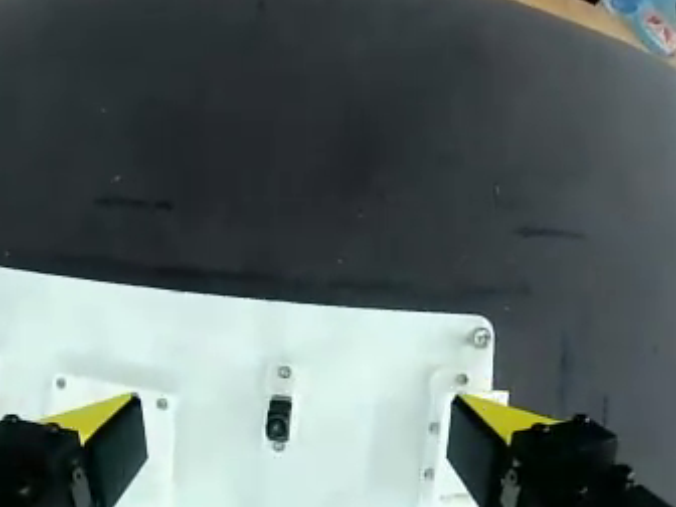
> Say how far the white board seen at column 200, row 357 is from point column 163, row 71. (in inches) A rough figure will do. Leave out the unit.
6
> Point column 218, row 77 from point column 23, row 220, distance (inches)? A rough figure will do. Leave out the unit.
5
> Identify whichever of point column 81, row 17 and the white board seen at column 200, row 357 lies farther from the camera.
point column 81, row 17
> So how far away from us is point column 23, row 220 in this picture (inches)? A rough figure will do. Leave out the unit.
7
